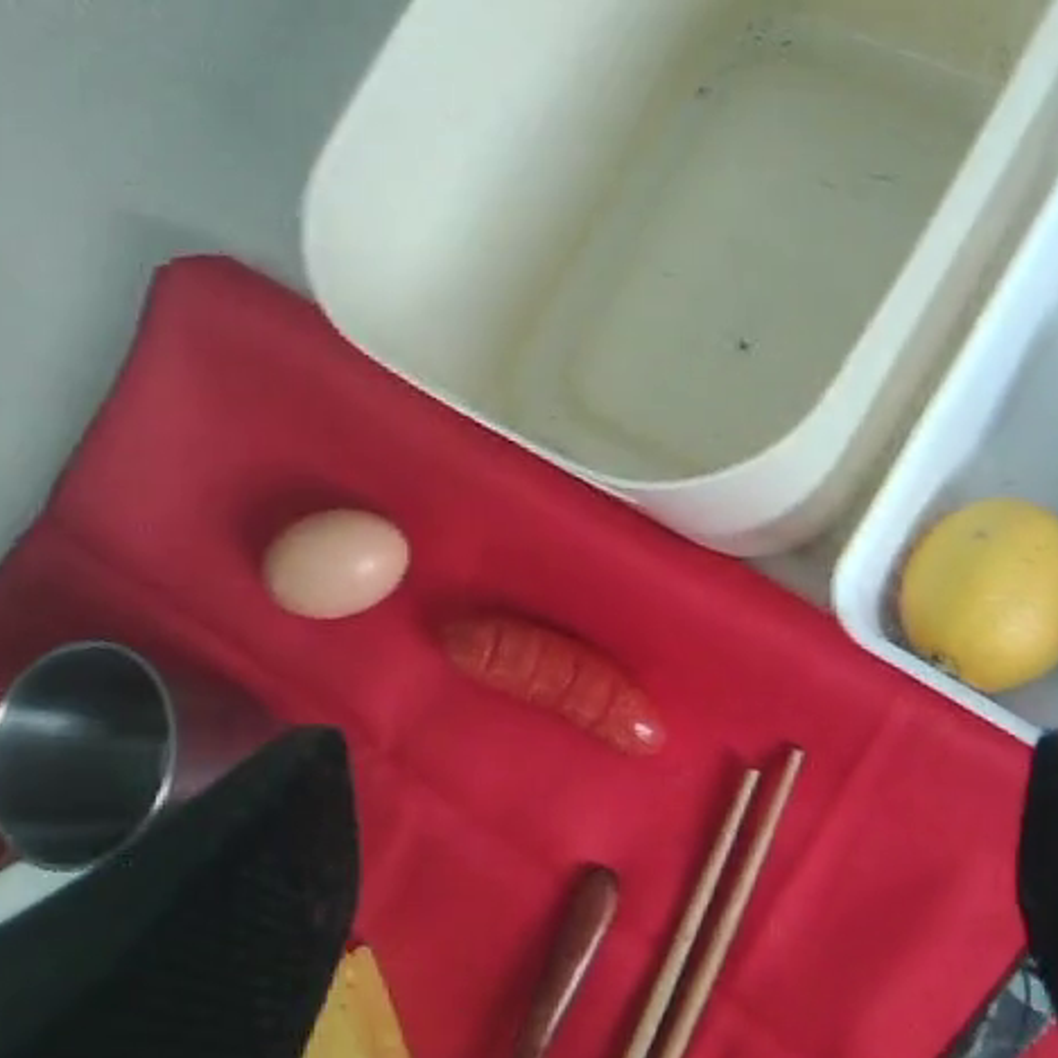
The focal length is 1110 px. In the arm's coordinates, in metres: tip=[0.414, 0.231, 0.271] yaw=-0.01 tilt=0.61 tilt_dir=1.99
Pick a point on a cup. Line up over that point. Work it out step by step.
Cup: at (105, 735)
Where the gripper would land: (899, 748)
Error right in the image ≈ -0.302 m
Error up in the image ≈ 0.000 m
Image right, in the arm's axes = (cos(yaw), sin(yaw)) = (cos(-0.01), sin(-0.01)) = (1.000, -0.010)
Image up, in the arm's axes = (-sin(yaw), cos(yaw)) = (0.010, 1.000)
Move = error right * image right + error up * image up = -0.302 * (1.000, -0.010) + 0.000 * (0.010, 1.000) = (-0.302, 0.003) m
New position = tip + move = (0.414, 0.231) + (-0.302, 0.003) = (0.112, 0.234) m
Distance to move = sqrt((-0.302)^2 + 0.003^2) = 0.302 m
Lined up before the move (within 0.02 m)? 0.302 >= 0.02, so no
